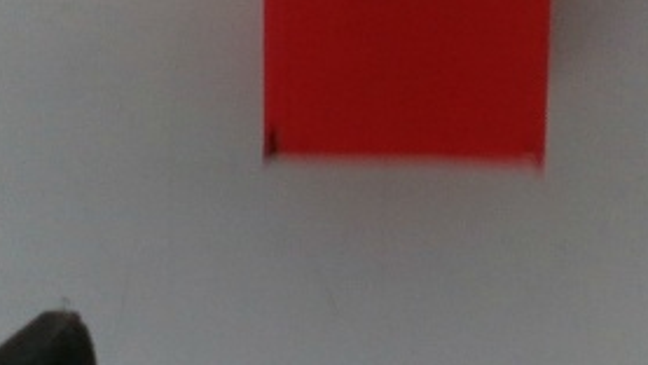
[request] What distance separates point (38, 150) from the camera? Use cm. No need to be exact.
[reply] 24 cm
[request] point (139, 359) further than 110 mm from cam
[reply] yes
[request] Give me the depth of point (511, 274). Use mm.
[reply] 244 mm
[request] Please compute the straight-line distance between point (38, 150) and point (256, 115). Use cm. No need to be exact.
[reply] 5 cm
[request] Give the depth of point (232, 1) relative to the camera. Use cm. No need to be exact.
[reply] 23 cm
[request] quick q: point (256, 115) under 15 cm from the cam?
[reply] no
